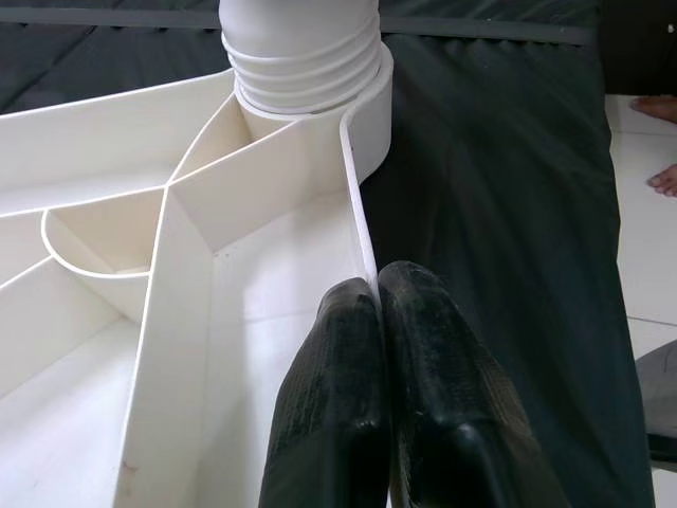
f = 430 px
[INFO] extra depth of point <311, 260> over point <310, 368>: 10 cm
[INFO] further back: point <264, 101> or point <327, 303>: point <264, 101>
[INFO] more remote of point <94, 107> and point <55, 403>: point <94, 107>
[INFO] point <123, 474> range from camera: 9 cm
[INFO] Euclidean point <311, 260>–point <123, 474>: 9 cm
